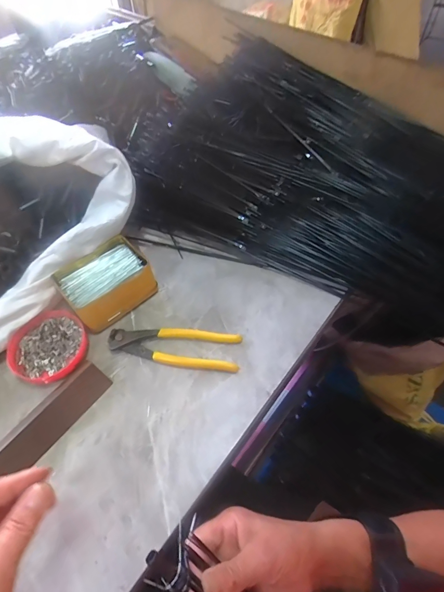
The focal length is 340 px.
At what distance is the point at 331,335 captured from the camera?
101.6 cm

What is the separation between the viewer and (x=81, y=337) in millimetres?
431

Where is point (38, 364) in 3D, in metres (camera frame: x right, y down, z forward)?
(-0.225, 0.084, 0.418)

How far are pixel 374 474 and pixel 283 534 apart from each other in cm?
85.0

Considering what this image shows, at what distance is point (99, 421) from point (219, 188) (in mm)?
368

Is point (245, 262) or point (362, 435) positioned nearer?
point (245, 262)

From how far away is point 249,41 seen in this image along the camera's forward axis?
618mm

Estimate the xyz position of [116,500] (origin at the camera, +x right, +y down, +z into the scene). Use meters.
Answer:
(-0.106, 0.205, 0.342)

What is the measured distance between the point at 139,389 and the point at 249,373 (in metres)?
0.133

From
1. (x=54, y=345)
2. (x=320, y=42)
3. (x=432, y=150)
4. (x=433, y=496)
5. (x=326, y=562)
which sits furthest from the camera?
(x=433, y=496)

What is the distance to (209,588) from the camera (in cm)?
26.5

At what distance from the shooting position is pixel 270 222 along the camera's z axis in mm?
496

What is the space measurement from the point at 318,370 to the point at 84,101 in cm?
101.5

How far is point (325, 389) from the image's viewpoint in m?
1.163

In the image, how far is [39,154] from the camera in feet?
1.356

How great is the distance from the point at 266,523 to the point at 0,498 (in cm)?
22.4

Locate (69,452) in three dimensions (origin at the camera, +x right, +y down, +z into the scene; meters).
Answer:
(-0.165, 0.169, 0.369)

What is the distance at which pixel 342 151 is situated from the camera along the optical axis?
513 millimetres

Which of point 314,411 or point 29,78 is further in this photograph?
point 314,411

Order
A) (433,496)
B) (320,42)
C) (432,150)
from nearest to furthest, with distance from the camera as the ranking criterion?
1. (432,150)
2. (320,42)
3. (433,496)

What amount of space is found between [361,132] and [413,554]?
557 millimetres

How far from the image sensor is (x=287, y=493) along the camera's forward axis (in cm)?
96.6

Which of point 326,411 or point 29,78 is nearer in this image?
point 29,78
